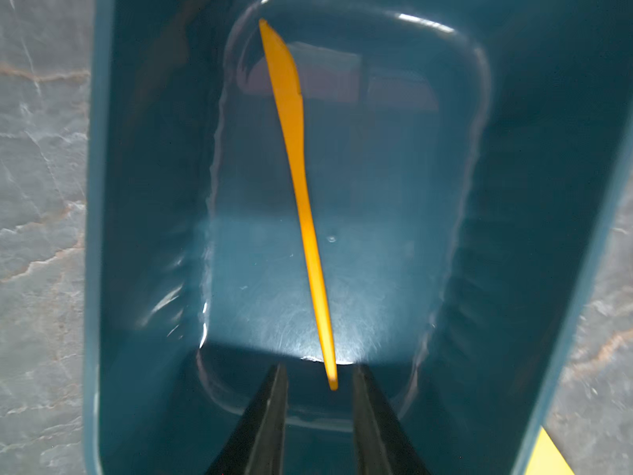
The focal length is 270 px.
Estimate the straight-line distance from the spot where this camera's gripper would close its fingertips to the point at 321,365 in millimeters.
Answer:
72

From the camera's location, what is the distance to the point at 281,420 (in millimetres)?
86

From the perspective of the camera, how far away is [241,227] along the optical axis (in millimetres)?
145

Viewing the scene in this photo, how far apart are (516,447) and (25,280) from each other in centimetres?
25.6

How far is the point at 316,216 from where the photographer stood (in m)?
0.146

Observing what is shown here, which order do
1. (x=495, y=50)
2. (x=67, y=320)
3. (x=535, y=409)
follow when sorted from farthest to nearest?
1. (x=67, y=320)
2. (x=495, y=50)
3. (x=535, y=409)

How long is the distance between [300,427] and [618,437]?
0.706 ft

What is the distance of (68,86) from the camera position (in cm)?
13.6

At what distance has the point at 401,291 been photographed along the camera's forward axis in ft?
0.508

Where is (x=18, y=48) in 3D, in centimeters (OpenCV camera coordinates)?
(-15.1, -8.9, 13.2)

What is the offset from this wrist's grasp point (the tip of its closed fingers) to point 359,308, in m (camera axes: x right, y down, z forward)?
(0.026, -0.010, 0.061)

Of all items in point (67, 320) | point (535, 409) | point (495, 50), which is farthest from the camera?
point (67, 320)

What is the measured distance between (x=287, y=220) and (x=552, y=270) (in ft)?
0.380

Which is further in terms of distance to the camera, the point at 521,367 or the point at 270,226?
the point at 270,226

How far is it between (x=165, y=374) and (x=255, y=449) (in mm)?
95

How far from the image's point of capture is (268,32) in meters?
0.125

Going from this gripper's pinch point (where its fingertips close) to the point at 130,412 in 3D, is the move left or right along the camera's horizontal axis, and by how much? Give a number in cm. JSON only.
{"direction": "left", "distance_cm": 7.6}

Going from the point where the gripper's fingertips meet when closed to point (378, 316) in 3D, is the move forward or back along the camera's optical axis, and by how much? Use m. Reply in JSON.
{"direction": "forward", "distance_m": 0.062}

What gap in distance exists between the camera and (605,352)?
17.0 centimetres

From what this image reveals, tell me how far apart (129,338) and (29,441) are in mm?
159

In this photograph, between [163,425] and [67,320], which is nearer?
[163,425]

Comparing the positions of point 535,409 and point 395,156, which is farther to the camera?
point 395,156

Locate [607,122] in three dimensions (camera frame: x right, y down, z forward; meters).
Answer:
(0.096, -0.035, 0.086)

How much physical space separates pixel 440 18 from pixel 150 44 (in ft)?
0.407

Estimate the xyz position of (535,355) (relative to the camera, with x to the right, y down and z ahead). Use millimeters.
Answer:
(83, 41, 101)

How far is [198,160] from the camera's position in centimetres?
12.7

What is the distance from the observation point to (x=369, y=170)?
141mm
